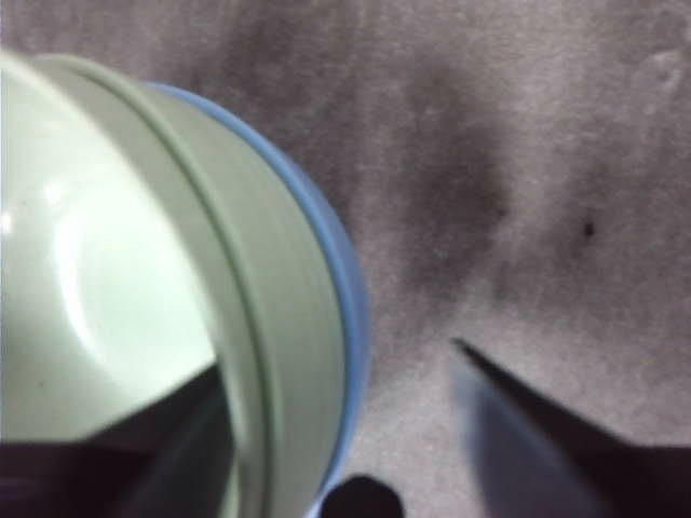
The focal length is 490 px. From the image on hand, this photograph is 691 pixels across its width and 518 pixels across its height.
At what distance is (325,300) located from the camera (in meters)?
0.108

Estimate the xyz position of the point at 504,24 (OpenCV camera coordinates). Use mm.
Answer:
(44, -69, 144)

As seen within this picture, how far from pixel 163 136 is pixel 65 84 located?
0.058 ft

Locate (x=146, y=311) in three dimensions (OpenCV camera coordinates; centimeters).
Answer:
(-6.4, 1.7, 15.1)

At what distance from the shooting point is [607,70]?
135 millimetres

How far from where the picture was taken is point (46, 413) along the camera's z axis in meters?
0.154

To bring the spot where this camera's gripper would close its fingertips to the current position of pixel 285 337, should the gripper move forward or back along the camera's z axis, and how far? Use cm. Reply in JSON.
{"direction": "back", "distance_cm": 4.1}

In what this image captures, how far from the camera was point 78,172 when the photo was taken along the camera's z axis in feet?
0.460

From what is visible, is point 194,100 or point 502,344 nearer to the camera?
point 194,100

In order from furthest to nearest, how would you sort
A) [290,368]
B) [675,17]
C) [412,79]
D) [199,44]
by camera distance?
[199,44] → [412,79] → [675,17] → [290,368]

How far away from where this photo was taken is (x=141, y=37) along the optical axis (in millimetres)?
194

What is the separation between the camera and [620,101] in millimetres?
135

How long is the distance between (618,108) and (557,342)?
6.9 centimetres

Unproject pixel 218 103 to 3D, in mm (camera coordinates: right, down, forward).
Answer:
(-51, -58, 184)

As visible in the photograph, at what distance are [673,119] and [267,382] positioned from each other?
0.125 metres

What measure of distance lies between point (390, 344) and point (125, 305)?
8.7 cm

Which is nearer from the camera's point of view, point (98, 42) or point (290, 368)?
point (290, 368)

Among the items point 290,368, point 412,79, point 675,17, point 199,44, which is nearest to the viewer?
point 290,368

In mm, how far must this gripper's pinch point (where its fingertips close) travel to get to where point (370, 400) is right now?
47

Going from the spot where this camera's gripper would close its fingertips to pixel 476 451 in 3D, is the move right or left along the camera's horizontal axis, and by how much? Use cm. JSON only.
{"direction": "right", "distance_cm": 2.8}

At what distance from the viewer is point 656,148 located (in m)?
0.133

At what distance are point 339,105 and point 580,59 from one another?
7.5 cm

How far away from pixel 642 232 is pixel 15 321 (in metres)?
0.191

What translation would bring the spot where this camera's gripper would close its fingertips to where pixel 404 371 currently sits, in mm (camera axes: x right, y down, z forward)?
(17, 14, 34)

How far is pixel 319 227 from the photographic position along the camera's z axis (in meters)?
0.116

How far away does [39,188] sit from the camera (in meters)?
0.143

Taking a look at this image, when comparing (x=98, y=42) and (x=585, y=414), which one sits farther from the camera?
(x=98, y=42)
